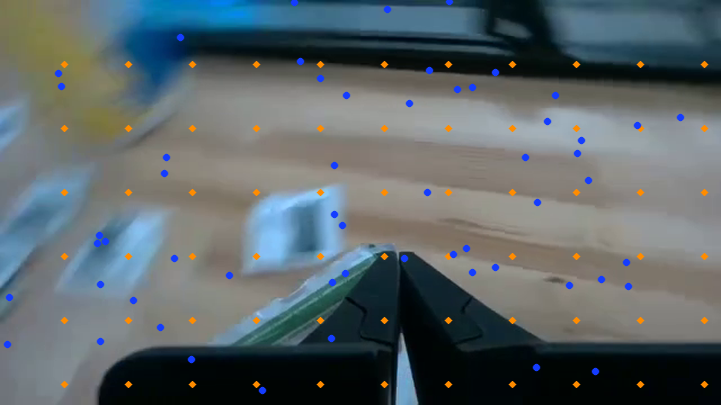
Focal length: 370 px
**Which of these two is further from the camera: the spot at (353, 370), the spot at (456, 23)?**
The spot at (456, 23) is the farther one.

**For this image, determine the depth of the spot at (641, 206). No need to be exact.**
Estimated at 212 millimetres.

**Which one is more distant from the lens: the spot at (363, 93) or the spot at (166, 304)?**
I'd go with the spot at (363, 93).

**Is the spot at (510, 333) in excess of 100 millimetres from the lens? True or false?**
false

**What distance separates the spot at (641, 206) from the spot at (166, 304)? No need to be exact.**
About 295 millimetres, straight-line.

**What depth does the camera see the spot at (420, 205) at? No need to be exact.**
Estimated at 234 millimetres.

